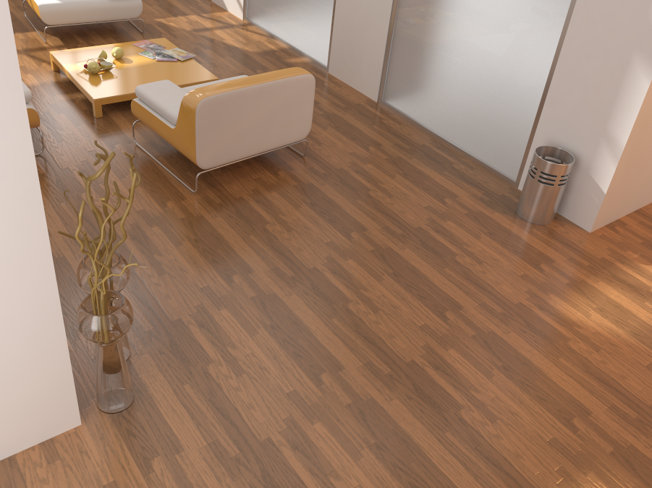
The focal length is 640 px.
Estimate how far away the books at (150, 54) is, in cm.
544.1
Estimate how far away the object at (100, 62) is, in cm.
500.4
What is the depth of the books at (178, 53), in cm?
545.6
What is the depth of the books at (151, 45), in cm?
555.7
